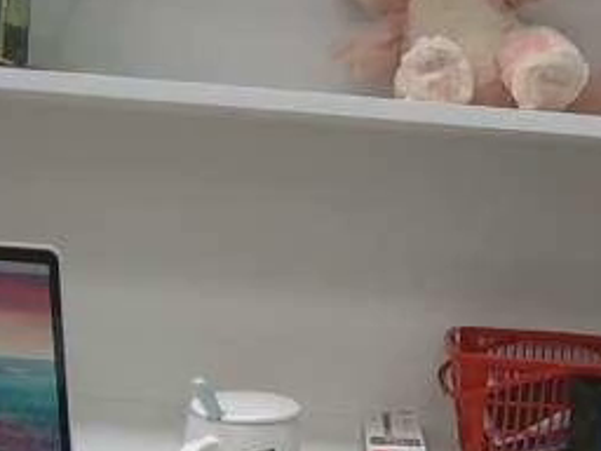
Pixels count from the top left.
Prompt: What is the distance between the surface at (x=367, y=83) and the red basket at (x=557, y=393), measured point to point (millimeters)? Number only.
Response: 401

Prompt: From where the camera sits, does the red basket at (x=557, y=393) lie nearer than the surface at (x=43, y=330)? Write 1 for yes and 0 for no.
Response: 0

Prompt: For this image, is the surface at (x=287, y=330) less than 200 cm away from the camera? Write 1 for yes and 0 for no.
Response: 1

